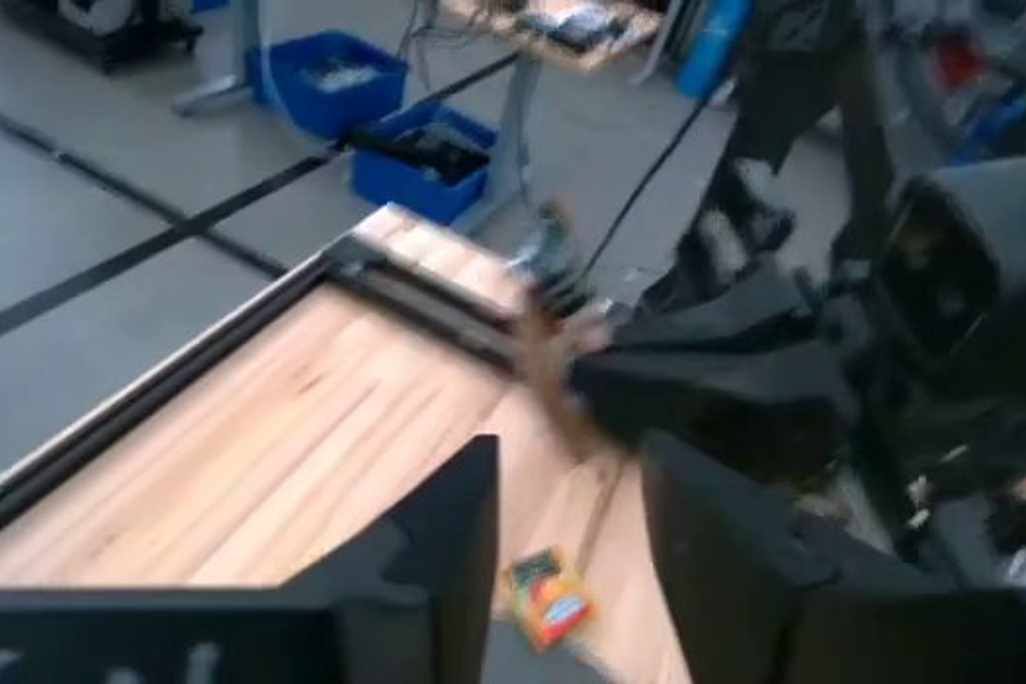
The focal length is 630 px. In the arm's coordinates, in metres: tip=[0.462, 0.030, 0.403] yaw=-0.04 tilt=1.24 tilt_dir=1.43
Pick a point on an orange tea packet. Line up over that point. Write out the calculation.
Orange tea packet: at (544, 598)
Where the gripper would land: below the picture
Error right in the picture ≈ 0.122 m
Error up in the picture ≈ 0.198 m
Picture right, in the arm's axes = (cos(yaw), sin(yaw)) = (cos(-0.04), sin(-0.04)) = (0.999, -0.040)
Picture up, in the arm's axes = (-sin(yaw), cos(yaw)) = (0.040, 0.999)
Move = error right × picture right + error up × picture up = 0.122 × (0.999, -0.040) + 0.198 × (0.040, 0.999) = (0.130, 0.193) m
New position = tip + move = (0.462, 0.030) + (0.130, 0.193) = (0.592, 0.223) m
Distance to move = √(0.130² + 0.193²) = 0.233 m
Lined up already (within 0.02 m)? 0.233 ≥ 0.02, so no
